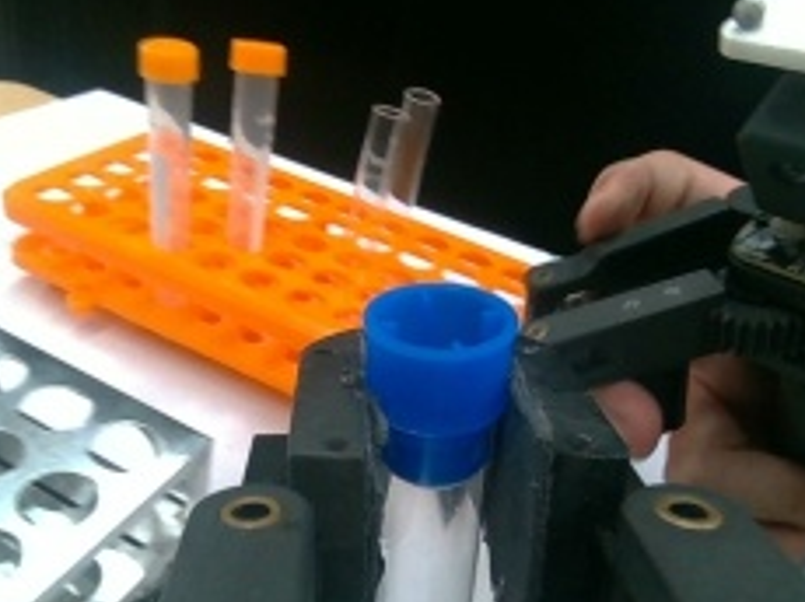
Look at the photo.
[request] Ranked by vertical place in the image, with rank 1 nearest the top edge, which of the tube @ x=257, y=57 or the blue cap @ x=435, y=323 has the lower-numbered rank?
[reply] the tube
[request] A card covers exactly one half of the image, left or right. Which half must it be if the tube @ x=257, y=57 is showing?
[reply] right
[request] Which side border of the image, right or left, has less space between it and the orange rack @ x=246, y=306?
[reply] left
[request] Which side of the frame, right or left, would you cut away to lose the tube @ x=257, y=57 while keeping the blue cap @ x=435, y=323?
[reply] left
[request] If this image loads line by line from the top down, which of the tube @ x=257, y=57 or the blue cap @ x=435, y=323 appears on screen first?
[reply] the tube
